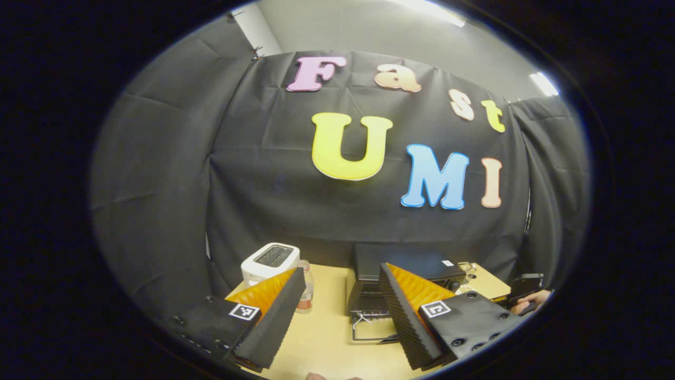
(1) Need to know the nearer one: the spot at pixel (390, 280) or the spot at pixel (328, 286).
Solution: The spot at pixel (390, 280).
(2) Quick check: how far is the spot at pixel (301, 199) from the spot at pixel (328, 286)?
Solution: 442 millimetres.
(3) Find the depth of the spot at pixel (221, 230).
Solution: 710 millimetres.
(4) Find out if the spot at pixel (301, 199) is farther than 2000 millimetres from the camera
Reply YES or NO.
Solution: NO.
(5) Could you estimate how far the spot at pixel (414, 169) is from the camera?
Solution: 710 millimetres.
